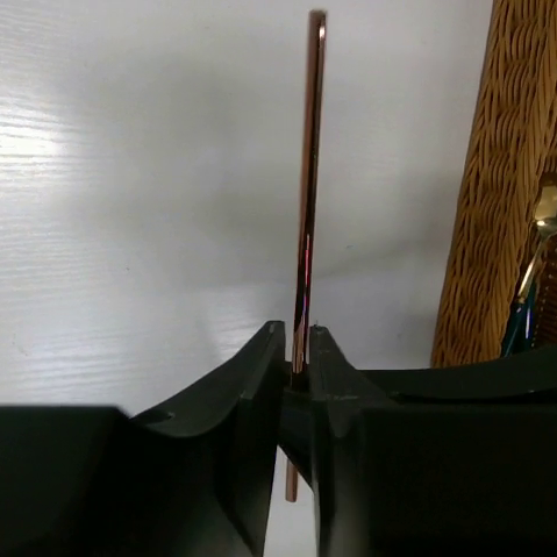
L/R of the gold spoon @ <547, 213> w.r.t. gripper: Right
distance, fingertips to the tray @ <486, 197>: 215 millimetres
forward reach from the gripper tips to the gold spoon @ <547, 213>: 182 millimetres
